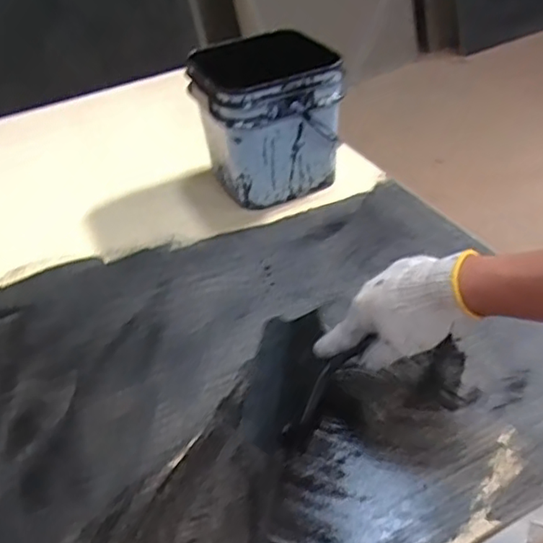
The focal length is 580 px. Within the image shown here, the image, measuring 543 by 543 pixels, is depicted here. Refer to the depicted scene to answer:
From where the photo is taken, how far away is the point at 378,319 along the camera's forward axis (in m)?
0.52

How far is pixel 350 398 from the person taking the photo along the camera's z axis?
618mm

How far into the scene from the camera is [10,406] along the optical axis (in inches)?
25.71

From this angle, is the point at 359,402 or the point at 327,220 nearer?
the point at 359,402

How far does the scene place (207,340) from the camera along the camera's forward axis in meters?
0.70

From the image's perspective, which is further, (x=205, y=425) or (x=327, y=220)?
(x=327, y=220)

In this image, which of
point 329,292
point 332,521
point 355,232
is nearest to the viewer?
point 332,521

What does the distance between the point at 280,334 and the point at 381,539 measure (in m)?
0.25

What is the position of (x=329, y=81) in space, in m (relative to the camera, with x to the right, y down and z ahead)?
(0.080, -0.263, 0.800)

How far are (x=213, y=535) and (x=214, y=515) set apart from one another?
0.058 feet

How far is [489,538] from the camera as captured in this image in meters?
0.50

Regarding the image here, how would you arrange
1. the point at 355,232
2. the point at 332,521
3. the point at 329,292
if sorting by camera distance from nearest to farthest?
the point at 332,521 → the point at 329,292 → the point at 355,232

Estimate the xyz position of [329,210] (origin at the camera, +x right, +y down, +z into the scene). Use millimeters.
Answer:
(91, -94, 899)

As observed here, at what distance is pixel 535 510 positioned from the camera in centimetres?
51.7

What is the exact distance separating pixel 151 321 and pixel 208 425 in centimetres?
18.6

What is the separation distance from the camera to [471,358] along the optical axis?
645 mm

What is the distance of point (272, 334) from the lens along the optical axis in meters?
0.69

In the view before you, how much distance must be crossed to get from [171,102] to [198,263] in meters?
0.39

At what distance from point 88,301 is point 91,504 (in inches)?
11.62

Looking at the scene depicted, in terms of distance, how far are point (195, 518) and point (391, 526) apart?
7.00 inches

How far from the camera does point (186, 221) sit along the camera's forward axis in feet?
2.93

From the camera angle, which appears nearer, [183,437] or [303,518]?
[303,518]

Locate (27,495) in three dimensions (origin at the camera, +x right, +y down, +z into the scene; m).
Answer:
(-0.241, 0.221, 0.567)
